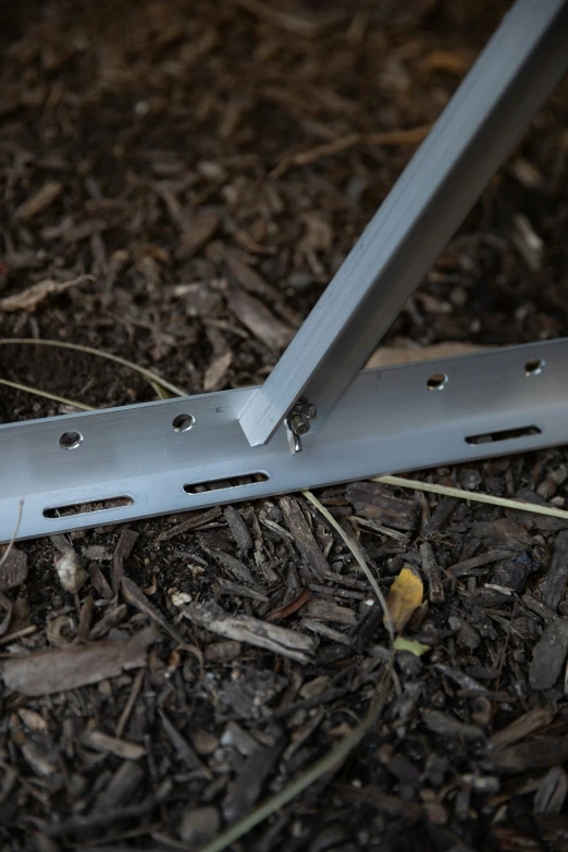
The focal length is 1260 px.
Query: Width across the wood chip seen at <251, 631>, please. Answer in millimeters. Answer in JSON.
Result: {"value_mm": 8}
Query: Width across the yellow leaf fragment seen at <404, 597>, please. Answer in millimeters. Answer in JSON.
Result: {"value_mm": 10}
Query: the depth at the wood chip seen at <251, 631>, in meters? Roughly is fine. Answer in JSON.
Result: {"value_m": 0.36}
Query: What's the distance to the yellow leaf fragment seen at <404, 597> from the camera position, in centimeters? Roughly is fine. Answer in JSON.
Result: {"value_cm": 37}
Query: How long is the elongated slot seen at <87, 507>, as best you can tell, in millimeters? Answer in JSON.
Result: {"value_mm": 27}
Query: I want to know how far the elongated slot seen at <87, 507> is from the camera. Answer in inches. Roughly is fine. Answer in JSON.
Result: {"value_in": 15}
